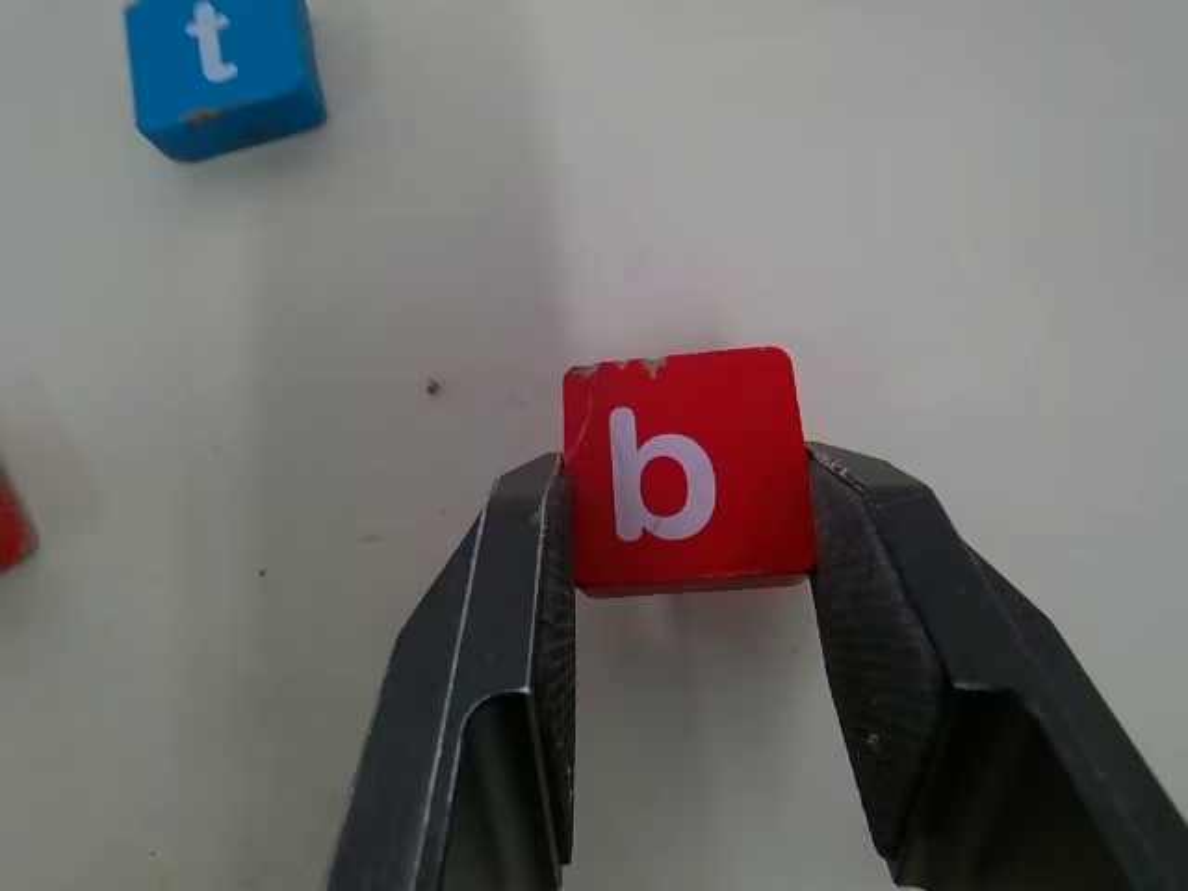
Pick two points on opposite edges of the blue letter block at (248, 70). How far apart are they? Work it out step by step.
Physical span ≈ 3.1 cm
Opposite edges: (132, 84), (315, 63)
Span in the image = √((315 - 132)² + (84 - 63)²) = 184 px
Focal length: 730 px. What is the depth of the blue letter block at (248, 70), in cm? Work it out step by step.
Distance from the camera = focal length · physical span / span in the image = 730 · 3.1 / 184 = 12.3 cm
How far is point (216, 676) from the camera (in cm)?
11.1
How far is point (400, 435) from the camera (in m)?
0.120
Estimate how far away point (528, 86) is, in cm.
13.8
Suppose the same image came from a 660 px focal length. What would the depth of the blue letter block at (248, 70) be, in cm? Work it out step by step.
Distance from the camera = focal length · physical span / span in the image = 660 · 3.1 / 184 = 11.1 cm
